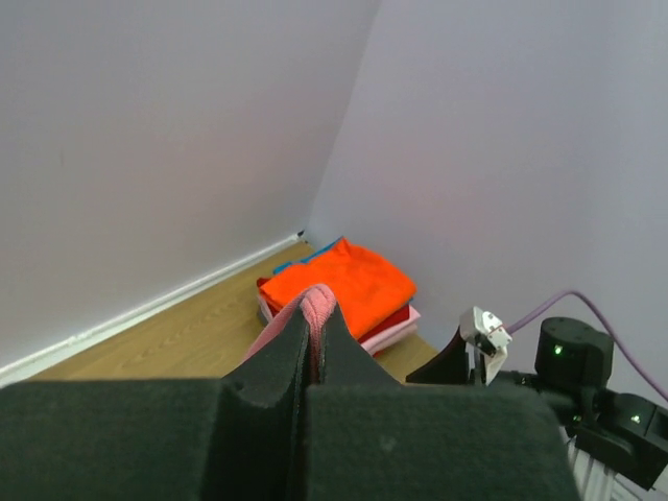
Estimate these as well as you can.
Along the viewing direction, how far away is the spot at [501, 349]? 45.7 centimetres.
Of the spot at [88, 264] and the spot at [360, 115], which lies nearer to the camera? The spot at [88, 264].
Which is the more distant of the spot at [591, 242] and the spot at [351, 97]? The spot at [351, 97].
